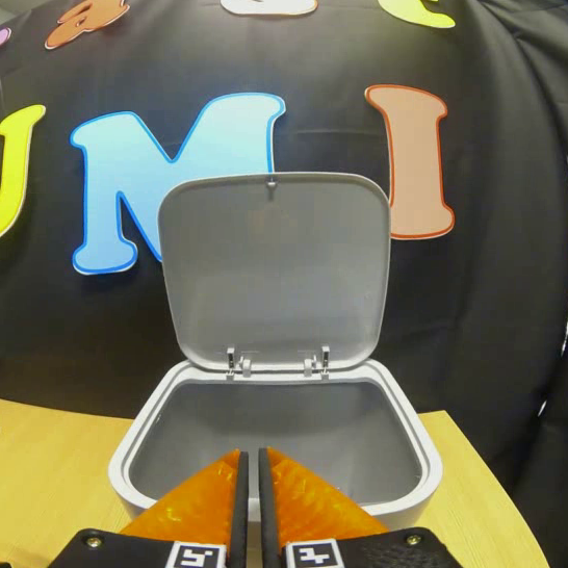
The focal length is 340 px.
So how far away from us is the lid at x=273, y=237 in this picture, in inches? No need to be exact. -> 10 inches or so.
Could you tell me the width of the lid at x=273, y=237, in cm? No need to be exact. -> 18 centimetres
